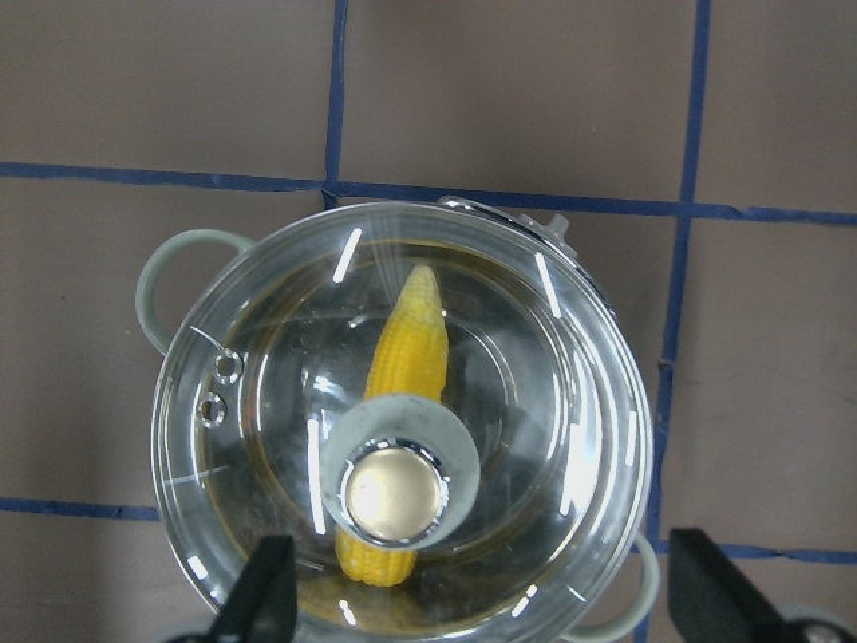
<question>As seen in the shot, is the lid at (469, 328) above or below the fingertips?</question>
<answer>Above.</answer>
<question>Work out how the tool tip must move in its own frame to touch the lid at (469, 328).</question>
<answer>Right: 1.1 cm, then up: 2.7 cm, then forward: 23.9 cm.</answer>
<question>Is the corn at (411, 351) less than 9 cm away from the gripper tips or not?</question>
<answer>No.</answer>
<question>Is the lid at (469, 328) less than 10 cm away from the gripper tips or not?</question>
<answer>No.</answer>
